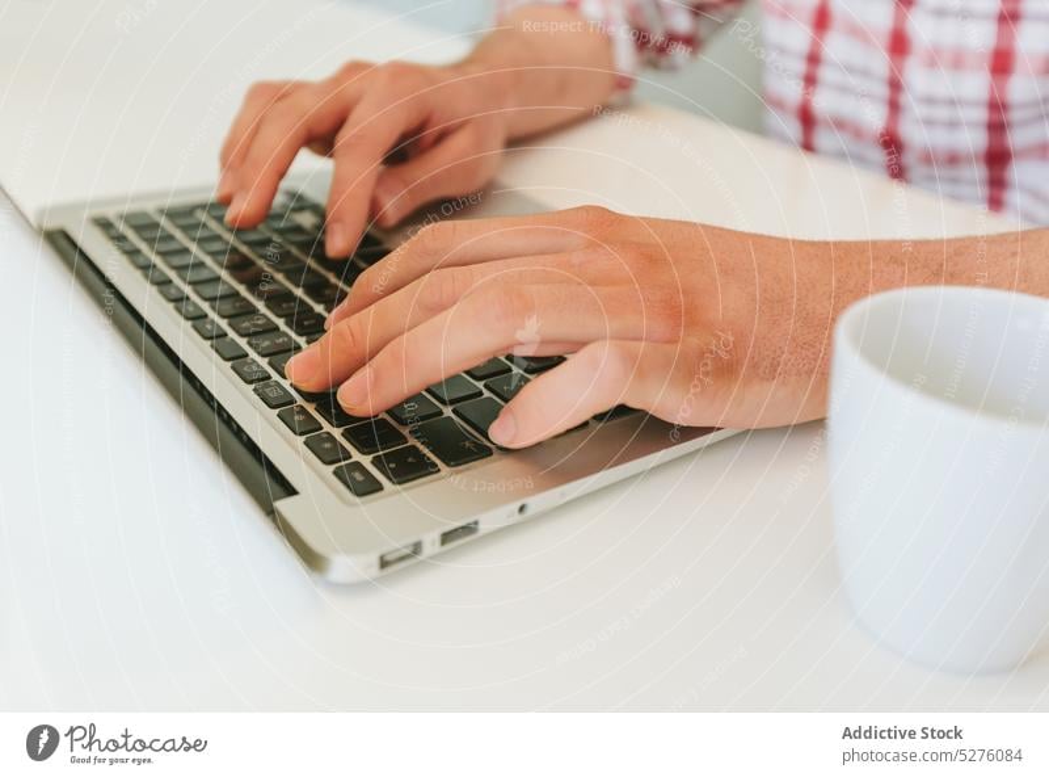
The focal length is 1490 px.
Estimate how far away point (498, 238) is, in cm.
61.4
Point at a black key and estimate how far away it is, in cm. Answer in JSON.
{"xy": [450, 442], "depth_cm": 53.9}
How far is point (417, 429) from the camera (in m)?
0.546
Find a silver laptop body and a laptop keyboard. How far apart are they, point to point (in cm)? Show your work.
Silver laptop body: pixel (278, 444), depth: about 53.1 cm
Laptop keyboard: pixel (290, 315), depth: about 63.0 cm
Gap in the image plane: about 5.2 cm
Depth gap = 63.0 - 53.1 = 9.9 cm
Total distance = sqrt(gap in the image plane^2 + depth gap^2) = sqrt(5.2^2 + 9.9^2) = 11.2 cm
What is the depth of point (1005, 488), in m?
0.442
